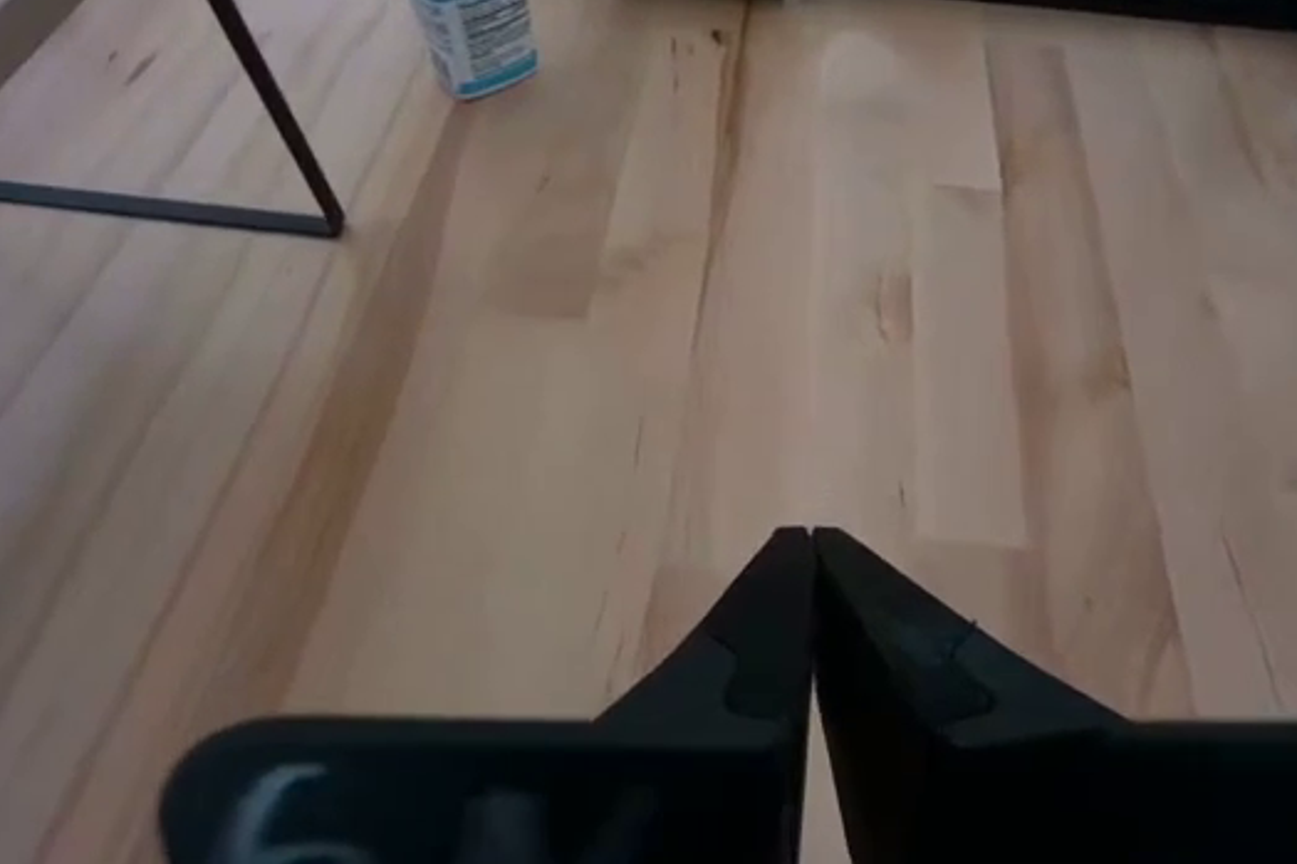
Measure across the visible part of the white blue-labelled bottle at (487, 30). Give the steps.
Real size ≈ 4.7 cm
Edge pixels: (430, 41), (527, 23)
Size in pixels = √((527 − 430)² + (41 − 23)²) = 99 px
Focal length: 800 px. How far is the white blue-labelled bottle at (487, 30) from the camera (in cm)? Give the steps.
Depth = focal length × real size / size in pixels = 800 × 4.7 / 99 = 38.0 cm
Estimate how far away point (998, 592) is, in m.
0.28
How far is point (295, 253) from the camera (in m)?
0.35
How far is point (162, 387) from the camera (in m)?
0.31
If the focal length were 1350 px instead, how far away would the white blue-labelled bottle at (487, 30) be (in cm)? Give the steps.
Depth = focal length × real size / size in pixels = 1350 × 4.7 / 99 = 64.1 cm
